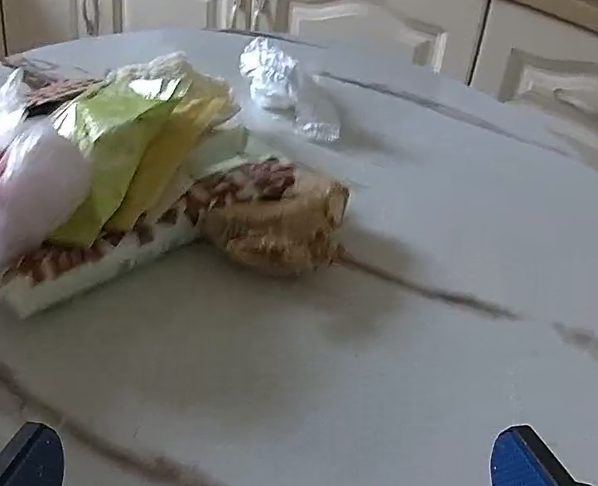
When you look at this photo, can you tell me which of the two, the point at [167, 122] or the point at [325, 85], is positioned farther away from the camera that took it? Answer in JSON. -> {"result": "point at [325, 85]"}
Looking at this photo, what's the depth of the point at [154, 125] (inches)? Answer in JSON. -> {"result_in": 7.2}
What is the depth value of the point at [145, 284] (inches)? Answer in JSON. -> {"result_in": 7.2}
